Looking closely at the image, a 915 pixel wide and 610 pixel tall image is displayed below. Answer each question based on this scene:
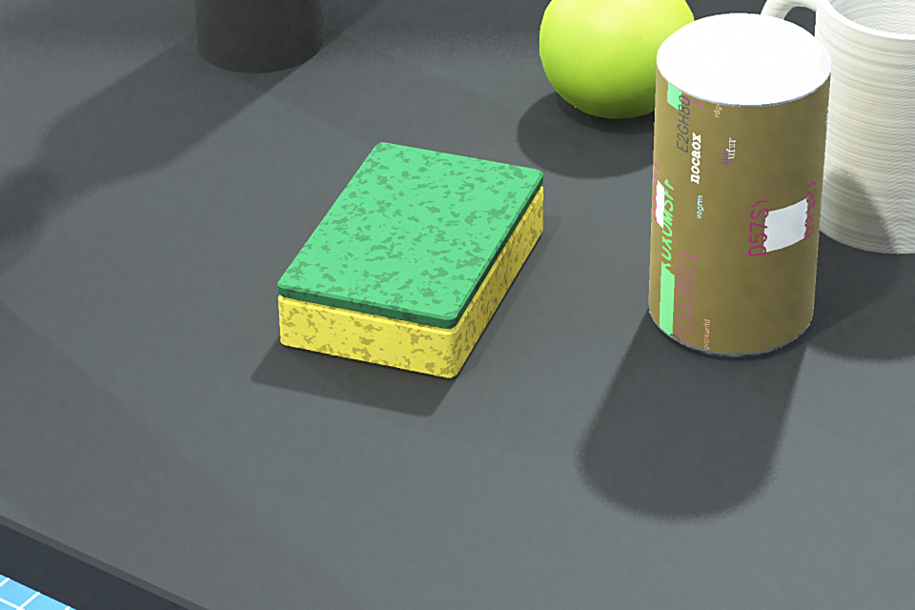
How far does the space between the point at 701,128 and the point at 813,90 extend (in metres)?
0.044

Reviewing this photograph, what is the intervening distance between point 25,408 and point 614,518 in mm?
235

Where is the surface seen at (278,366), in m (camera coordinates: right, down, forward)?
(-0.070, 0.024, 1.131)

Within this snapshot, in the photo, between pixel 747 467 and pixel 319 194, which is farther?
pixel 319 194

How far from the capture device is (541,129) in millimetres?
1277

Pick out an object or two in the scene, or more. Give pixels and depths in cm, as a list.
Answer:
- sponge (412, 259): 113.7 cm

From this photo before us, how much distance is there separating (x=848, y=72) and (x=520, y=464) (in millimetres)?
218

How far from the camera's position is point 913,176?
1171 mm

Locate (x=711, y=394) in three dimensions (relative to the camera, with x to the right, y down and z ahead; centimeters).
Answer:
(9.8, 3.5, 111.3)

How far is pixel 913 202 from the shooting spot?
3.865ft

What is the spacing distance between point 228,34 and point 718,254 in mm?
311

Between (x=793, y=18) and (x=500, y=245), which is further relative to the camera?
(x=793, y=18)

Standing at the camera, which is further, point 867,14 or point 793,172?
point 867,14

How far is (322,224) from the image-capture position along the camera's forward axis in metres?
1.159

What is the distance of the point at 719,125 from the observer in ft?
3.510

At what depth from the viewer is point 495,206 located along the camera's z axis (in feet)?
3.835

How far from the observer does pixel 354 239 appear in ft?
3.772

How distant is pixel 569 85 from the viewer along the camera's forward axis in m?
1.258
